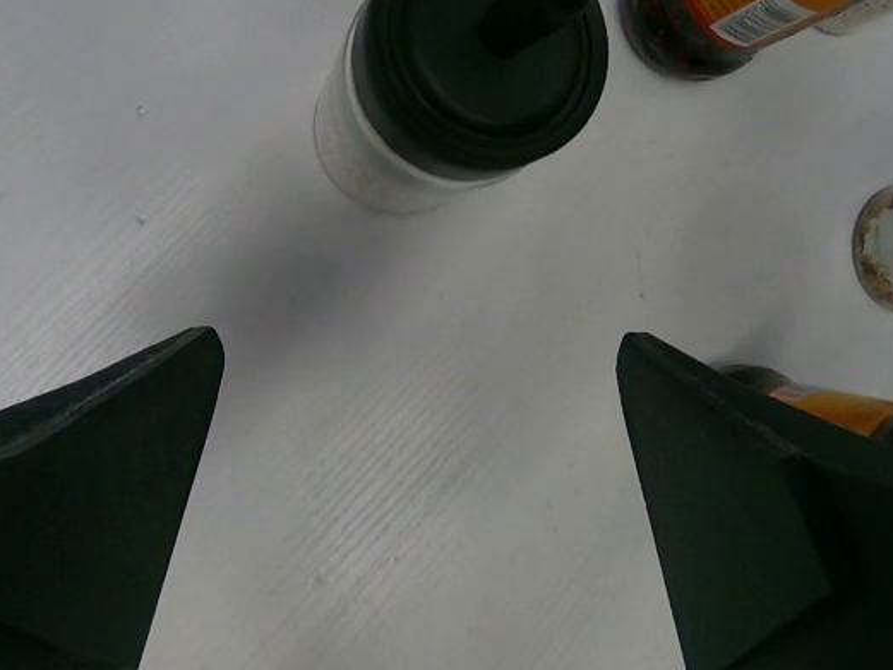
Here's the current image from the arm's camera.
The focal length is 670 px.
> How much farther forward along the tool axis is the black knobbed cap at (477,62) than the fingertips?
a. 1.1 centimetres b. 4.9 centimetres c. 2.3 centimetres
b
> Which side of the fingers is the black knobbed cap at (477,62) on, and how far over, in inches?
right by 0.5 inches
